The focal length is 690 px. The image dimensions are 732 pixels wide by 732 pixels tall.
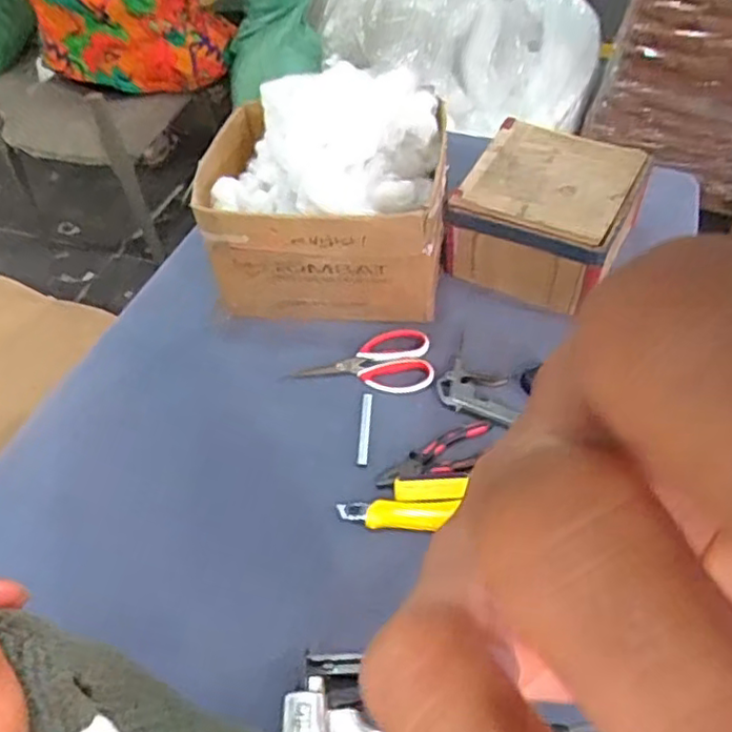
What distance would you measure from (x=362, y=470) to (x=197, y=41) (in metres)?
1.763

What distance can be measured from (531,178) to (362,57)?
1.552 m

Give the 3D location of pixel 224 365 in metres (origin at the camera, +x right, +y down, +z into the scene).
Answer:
(-0.186, -0.001, 0.912)

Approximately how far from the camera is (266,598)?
0.793 meters

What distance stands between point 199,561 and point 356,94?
59.3 cm

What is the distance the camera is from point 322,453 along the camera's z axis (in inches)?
32.89

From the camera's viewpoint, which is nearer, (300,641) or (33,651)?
(33,651)

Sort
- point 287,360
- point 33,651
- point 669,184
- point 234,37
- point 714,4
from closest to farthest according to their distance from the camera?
point 33,651 < point 287,360 < point 669,184 < point 714,4 < point 234,37

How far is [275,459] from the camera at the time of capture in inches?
32.90

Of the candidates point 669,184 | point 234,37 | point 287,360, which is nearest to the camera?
point 287,360

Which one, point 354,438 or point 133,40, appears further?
point 133,40

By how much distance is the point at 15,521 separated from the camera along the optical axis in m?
0.782

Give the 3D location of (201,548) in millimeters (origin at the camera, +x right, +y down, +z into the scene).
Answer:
(-189, 210, 798)

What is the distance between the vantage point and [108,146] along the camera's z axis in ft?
6.631

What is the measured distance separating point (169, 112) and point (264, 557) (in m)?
1.600

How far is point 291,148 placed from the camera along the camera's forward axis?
0.868 meters

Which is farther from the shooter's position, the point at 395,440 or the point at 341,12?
the point at 341,12

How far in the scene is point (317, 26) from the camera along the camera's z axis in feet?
7.021

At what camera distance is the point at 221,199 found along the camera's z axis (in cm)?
90.3

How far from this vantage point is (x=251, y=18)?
2103mm

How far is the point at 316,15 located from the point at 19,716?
224.7cm

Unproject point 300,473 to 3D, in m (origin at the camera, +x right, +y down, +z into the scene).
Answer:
(-0.078, 0.128, 0.822)

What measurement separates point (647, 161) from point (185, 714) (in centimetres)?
87.2
